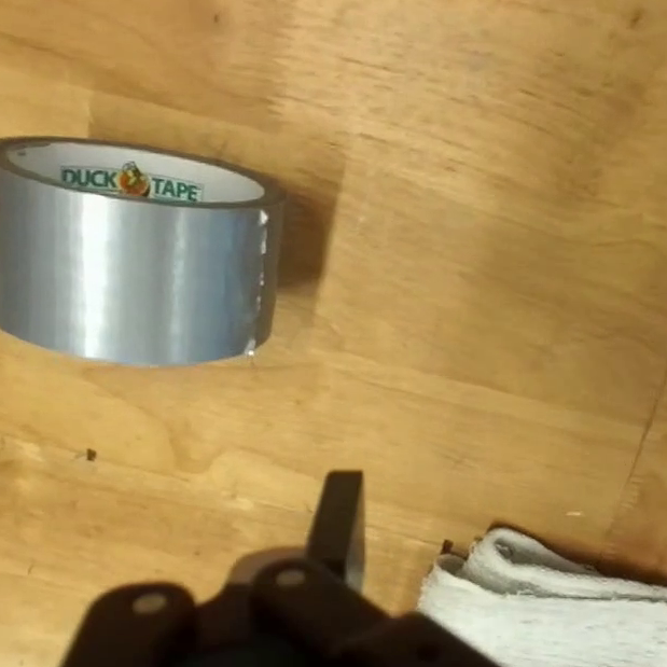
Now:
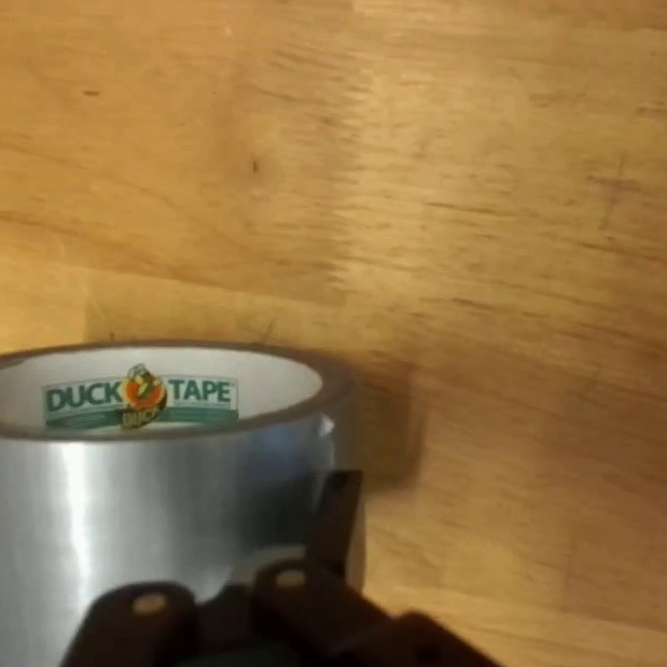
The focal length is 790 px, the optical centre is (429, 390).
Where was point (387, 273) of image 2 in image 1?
[311, 109]
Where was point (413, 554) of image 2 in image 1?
[323, 326]
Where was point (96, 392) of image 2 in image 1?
[98, 177]
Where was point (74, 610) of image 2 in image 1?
[87, 304]
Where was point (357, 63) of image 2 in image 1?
out of view
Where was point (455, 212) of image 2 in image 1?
[363, 67]
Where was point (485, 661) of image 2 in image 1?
on the gripper
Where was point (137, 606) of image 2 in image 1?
on the gripper
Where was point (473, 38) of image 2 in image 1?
out of view
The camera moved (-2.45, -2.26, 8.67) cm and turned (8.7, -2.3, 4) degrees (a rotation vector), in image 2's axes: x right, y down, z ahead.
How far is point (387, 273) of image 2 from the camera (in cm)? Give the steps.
In image 1: (311, 109)
Lens distortion: small
Without the rotation = (311, 109) rotated by (-8.7, 2.3, -4) degrees = (333, 246)
Disparity in x = 333 - 387 = -54 px
Pixels from centre = 333 - 429 = -96 px
Depth = (focal length * move right - pixels from centre * move ahead) / disparity = (790 * (-2.45) - (-96) * 8.67) / (-54) = (-1935.5 - (-832.32)) / (-54) = -1103.18 / (-54) = 20.4 cm
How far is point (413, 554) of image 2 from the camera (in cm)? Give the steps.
In image 1: (323, 326)
Lens distortion: small
Without the rotation = (323, 326) rotated by (-8.7, 2.3, -4) degrees = (355, 453)
Disparity in y = 453 - 554 = -101 px
Pixels from centre = 453 - 390 = 63 px
Depth = (focal length * move down - pixels from centre * move ahead) / disparity = (790 * (-2.26) - 63 * 8.67) / (-101) = (-1785.4 - 546.21) / (-101) = -2331.61 / (-101) = 23.1 cm
